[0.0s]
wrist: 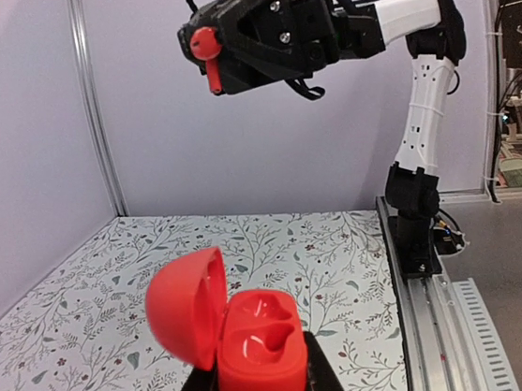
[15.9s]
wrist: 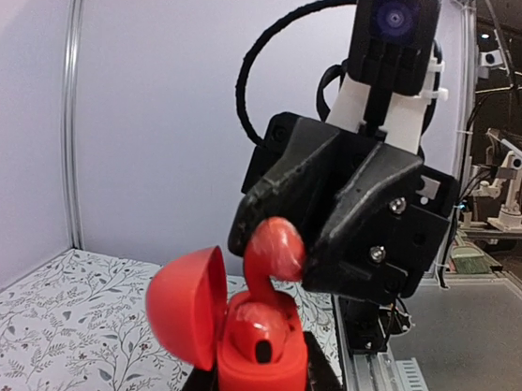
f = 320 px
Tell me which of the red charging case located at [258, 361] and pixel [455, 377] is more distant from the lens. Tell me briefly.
That's pixel [455, 377].
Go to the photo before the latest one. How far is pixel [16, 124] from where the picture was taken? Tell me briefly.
Depth: 55.8 cm.
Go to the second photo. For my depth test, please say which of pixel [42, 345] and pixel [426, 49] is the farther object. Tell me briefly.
I think pixel [42, 345].
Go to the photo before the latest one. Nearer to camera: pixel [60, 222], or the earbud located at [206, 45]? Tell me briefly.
That's the earbud located at [206, 45].
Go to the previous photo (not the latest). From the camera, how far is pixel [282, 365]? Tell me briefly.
It's roughly 6.1 cm from the lens.
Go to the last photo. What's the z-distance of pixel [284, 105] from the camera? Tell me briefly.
Its depth is about 70.2 cm.
